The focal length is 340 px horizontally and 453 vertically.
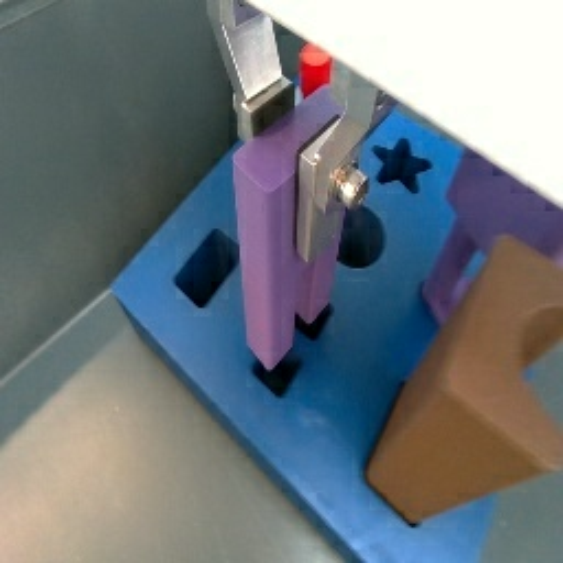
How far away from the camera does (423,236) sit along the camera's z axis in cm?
23.3

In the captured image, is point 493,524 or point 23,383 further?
point 23,383

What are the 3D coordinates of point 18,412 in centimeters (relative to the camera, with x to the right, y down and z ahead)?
(-17.8, 6.8, 23.6)

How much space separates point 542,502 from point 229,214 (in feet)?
0.796

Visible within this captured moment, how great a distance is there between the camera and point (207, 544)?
20.3cm

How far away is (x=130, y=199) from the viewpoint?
0.884 feet

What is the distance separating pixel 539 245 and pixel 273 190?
100 mm

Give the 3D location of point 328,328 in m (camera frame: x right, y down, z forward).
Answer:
(0.032, 0.021, 0.206)

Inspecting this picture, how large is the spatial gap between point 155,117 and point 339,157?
201mm

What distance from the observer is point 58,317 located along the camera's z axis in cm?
25.9

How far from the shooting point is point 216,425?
0.232m

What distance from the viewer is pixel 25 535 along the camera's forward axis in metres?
0.206

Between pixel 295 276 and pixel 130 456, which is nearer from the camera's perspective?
pixel 295 276

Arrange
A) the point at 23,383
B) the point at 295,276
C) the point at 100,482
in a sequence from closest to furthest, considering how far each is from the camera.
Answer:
the point at 295,276 < the point at 100,482 < the point at 23,383

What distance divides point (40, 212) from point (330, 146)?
0.695ft

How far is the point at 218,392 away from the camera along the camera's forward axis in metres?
0.191

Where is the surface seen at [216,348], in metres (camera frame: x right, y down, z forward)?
(-0.034, 0.030, 0.202)

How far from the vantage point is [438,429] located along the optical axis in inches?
3.96

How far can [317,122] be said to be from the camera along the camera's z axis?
0.426 feet

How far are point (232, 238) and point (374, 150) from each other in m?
0.127

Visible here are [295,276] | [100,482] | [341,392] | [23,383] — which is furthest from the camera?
[23,383]

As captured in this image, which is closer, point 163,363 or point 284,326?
point 284,326

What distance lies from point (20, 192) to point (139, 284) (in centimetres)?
8.7
